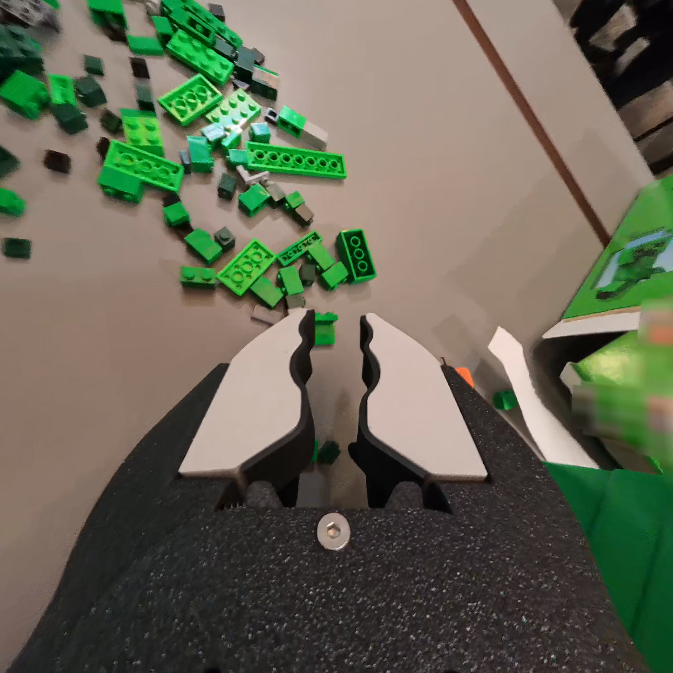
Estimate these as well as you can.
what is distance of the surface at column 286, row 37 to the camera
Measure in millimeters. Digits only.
196
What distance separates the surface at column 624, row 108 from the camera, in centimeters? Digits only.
193.0
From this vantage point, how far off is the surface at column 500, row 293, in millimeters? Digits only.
230
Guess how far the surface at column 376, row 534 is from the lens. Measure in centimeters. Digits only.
4.9
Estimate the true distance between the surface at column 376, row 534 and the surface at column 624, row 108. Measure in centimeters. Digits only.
315.0
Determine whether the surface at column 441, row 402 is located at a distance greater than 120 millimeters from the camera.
No
